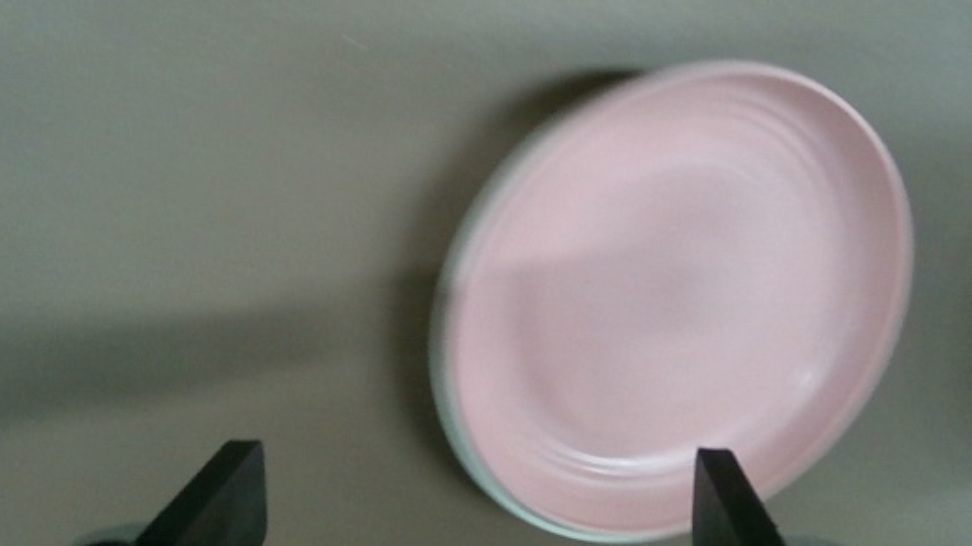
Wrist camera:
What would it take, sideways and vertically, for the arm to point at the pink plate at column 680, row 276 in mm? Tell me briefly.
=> 72 mm right and 24 mm up, then it's aligned.
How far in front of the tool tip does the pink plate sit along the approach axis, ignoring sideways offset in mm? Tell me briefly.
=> 130 mm along the approach axis.
